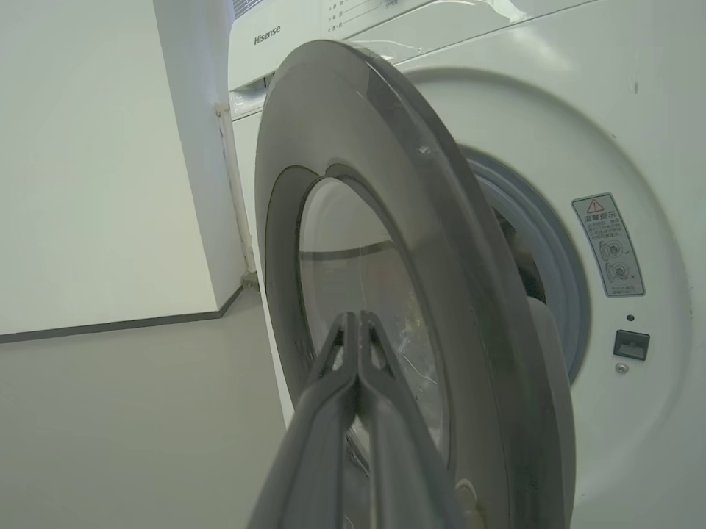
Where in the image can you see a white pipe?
[234,183]

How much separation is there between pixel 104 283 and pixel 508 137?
1.523 metres

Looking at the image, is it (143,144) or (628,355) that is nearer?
(628,355)

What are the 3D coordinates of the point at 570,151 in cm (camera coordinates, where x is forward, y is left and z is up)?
(25.8, -15.6, 8.1)

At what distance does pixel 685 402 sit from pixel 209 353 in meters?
1.227

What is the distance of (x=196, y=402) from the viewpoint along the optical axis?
96.7cm

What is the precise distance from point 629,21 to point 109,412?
1.229 meters

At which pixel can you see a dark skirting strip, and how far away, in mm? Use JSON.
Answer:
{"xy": [59, 331], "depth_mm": 1387}

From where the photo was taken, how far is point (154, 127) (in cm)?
120.6

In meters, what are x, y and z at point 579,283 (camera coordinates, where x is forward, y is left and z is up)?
(0.279, -0.176, -0.015)

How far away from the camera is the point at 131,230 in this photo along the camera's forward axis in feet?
4.258

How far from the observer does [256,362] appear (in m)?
1.140

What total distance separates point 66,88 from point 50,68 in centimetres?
7.6

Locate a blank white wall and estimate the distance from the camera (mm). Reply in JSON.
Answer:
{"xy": [21, 147], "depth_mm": 1180}

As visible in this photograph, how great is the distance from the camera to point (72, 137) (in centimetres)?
119.2

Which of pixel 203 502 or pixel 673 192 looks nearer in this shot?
pixel 673 192

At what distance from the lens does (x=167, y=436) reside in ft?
2.792

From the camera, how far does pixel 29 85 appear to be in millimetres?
1124

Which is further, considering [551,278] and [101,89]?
[101,89]

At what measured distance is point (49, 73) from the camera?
1.122 metres
